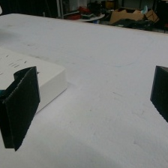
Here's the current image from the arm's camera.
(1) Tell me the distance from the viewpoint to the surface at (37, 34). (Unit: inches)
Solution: 17
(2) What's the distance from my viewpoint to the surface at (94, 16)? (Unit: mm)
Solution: 2855
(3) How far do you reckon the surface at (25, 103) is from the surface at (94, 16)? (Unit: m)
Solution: 3.02
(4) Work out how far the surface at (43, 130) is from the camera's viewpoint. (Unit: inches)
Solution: 6
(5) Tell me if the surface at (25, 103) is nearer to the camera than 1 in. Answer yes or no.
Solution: No
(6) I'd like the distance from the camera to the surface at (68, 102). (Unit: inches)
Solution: 8
